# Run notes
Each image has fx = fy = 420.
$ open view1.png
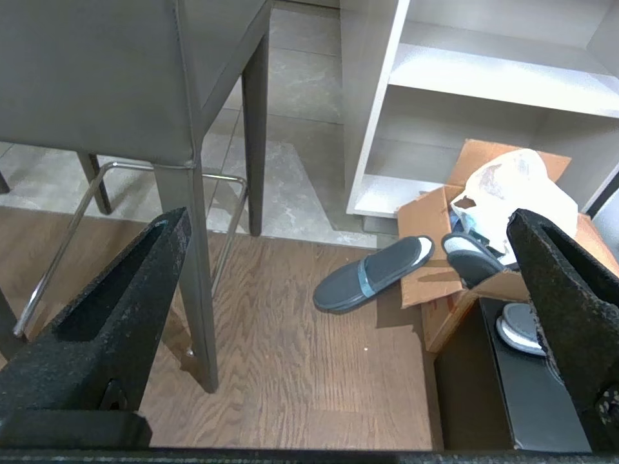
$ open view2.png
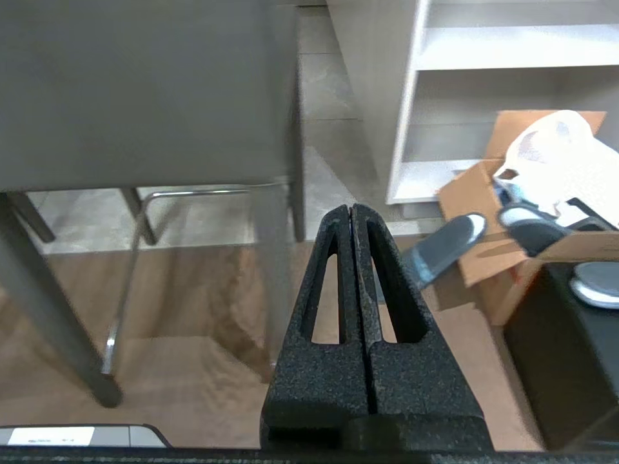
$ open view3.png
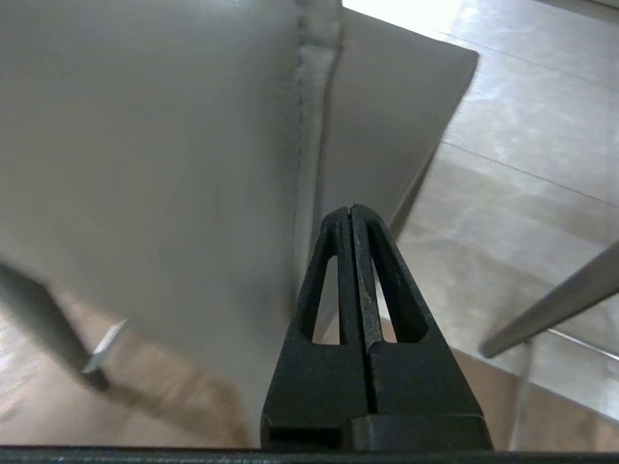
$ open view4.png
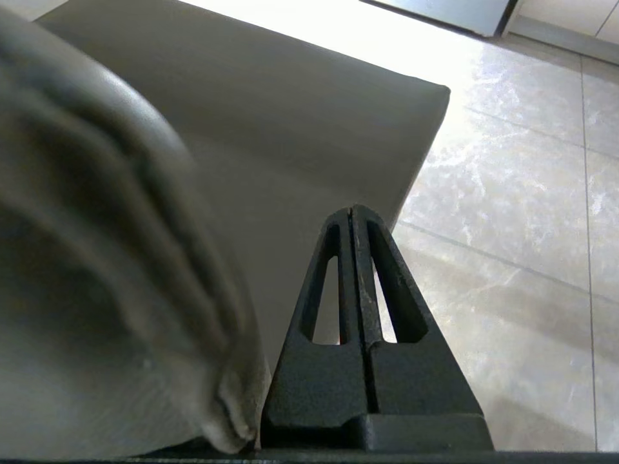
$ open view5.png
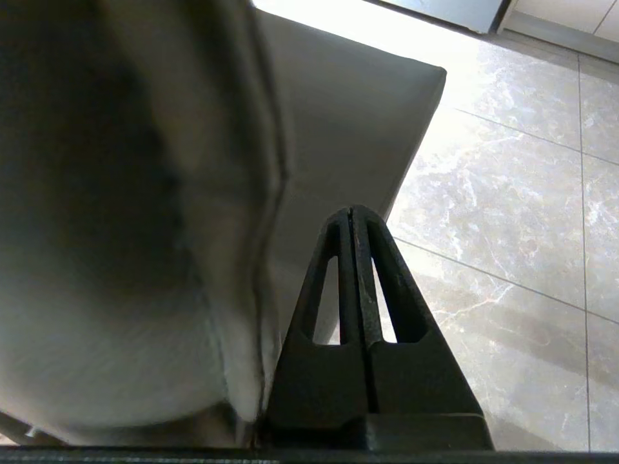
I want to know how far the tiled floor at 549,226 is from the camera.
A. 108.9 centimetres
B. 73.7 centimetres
A.
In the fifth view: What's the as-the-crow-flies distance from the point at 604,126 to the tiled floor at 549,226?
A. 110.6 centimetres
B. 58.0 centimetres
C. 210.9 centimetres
B.
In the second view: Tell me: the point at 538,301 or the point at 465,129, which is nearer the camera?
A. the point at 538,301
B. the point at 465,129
A.
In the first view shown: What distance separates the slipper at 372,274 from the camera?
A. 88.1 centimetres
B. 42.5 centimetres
A.
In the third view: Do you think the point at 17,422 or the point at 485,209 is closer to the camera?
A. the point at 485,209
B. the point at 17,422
B.
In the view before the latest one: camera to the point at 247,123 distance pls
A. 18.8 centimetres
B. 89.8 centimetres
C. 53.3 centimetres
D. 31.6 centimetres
D.
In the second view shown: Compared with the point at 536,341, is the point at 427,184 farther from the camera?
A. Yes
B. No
A.
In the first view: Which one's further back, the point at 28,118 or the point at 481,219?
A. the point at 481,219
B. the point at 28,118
A.
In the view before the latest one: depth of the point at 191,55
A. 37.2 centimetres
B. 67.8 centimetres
A.
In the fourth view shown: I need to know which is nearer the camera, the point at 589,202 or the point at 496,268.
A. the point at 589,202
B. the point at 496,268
B.
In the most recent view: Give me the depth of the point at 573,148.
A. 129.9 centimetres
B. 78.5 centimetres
A.
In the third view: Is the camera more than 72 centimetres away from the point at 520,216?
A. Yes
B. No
A.
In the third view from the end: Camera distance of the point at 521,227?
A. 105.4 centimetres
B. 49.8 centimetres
A.
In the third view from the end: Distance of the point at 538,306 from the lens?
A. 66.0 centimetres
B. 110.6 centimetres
A.
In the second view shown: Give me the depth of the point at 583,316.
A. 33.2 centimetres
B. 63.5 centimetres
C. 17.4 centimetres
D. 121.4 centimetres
B.
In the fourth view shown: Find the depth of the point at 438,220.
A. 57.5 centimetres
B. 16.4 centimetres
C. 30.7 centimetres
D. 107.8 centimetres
D.
